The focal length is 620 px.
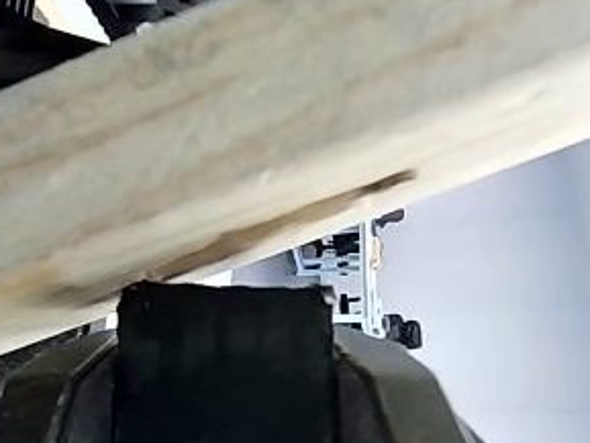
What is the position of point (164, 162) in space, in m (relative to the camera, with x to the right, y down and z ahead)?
(-0.015, -0.007, 0.072)

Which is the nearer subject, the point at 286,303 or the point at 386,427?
the point at 386,427

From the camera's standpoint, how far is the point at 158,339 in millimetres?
83

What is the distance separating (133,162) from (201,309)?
23 mm

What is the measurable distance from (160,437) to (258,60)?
0.164ft

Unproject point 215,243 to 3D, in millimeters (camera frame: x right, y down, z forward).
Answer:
(-11, 3, 86)

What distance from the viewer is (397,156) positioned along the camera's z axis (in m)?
0.078

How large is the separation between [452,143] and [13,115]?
0.175ft

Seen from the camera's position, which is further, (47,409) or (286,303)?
(286,303)

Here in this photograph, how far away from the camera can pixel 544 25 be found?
0.071 metres

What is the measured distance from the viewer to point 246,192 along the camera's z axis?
73 millimetres

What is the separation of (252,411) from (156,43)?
48 millimetres

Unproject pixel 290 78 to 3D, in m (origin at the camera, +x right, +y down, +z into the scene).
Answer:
(-0.001, -0.015, 0.072)

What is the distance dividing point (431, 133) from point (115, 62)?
3.7cm

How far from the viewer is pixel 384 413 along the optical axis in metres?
0.066

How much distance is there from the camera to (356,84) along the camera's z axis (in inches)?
2.78

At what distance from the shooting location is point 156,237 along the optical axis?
77mm

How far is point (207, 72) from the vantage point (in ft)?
0.239

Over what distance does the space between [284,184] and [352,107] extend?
0.037 ft

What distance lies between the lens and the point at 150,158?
72mm
